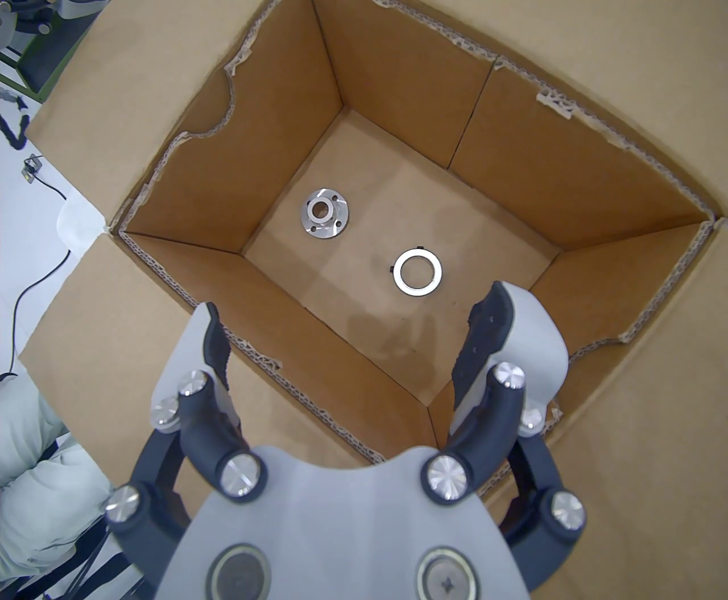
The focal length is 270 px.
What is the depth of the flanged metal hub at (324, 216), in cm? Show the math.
Real size ≈ 5.8 cm
Endpoints: (317, 238), (333, 189)
Size in pixels = √((333 - 317)² + (238 - 189)²) = 52 px
Depth = focal length · real size / size in pixels = 270 · 5.8 / 52 = 30.1 cm
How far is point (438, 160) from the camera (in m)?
0.287
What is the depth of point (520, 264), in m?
0.279
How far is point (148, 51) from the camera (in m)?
0.177
